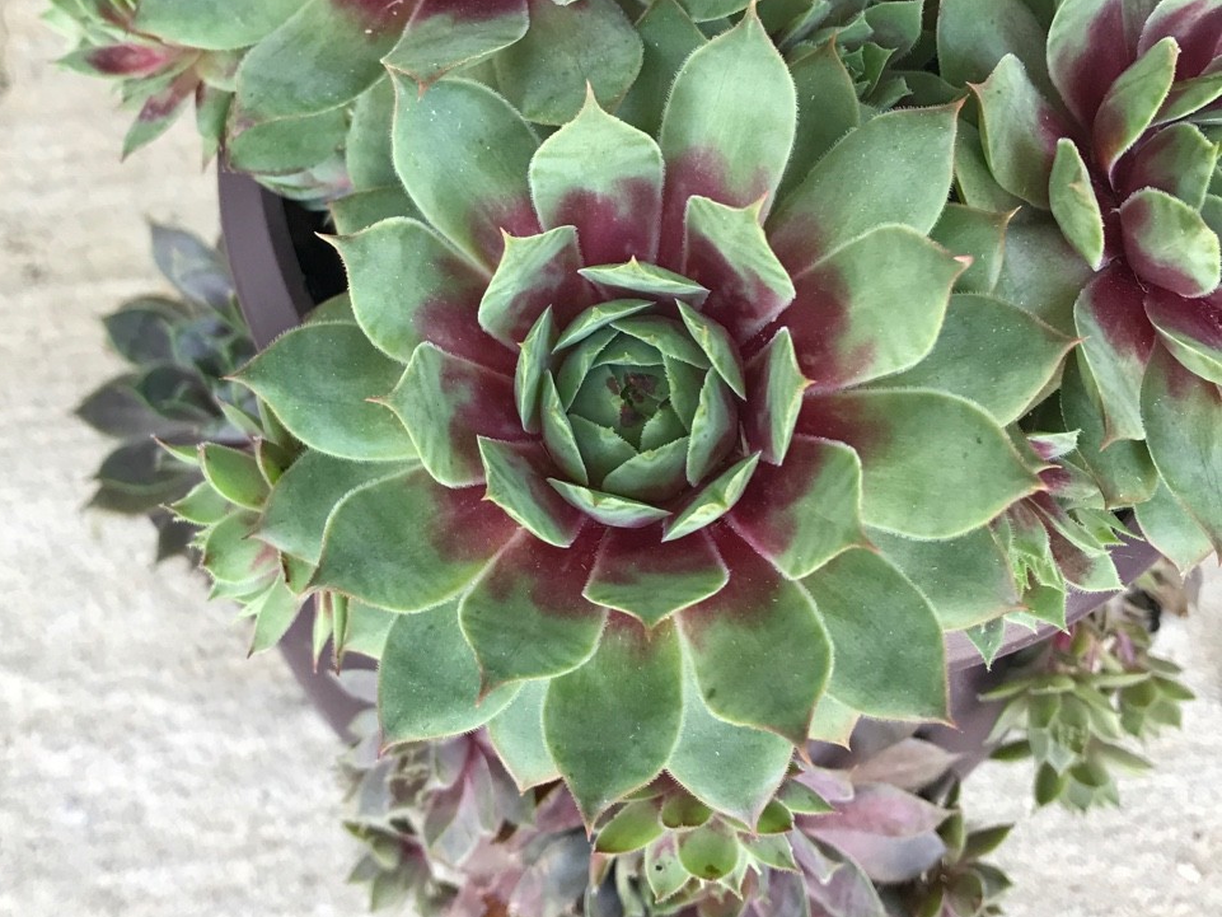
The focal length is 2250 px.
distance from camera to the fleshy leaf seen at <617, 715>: 35 centimetres
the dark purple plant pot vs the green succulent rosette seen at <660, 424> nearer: the green succulent rosette
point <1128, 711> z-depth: 50 centimetres
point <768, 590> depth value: 35 centimetres
